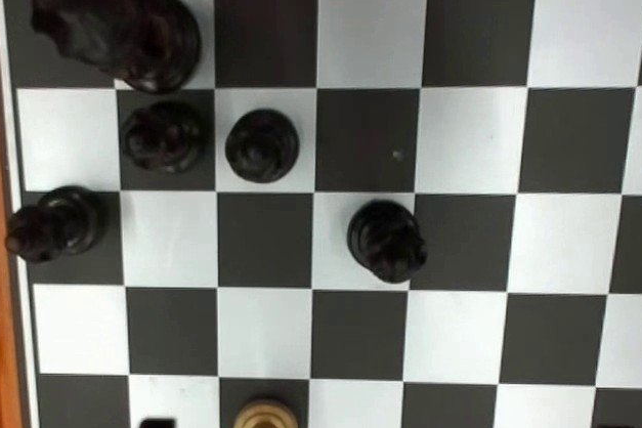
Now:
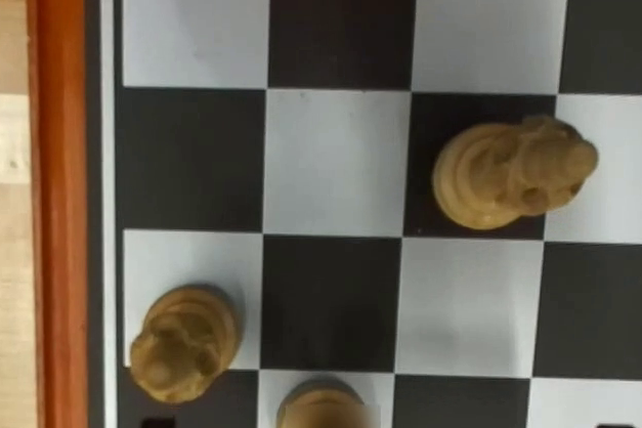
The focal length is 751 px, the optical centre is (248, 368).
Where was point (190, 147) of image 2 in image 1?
[86, 408]
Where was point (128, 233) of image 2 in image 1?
out of view
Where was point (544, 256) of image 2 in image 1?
out of view
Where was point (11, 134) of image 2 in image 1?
out of view
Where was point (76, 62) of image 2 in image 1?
[12, 358]
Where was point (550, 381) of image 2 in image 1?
out of view
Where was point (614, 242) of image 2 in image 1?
out of view
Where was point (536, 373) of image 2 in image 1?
out of view
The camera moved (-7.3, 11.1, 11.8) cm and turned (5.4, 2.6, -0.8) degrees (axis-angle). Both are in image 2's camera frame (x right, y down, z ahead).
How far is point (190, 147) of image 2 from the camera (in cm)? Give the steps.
Match in image 1: (86, 408)
Lens distortion: small
Corrected for the turn = (86, 408) rotated by (-5.4, -2.6, 0.8) degrees = (47, 478)
Disparity in y = 478 - 147 = 331 px
Pixels from centre = 478 - 368 = 110 px
Depth = (focal length * move down - pixels from centre * move ahead) / disparity = (751 * 11.1 - 110 * 11.8) / 331 = (8336.1 - 1298) / 331 = 7038.1 / 331 = 21.3 cm
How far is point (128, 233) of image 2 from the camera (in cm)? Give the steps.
Match in image 1: out of view, so can't triangulate
Depth ~ 21.8 cm
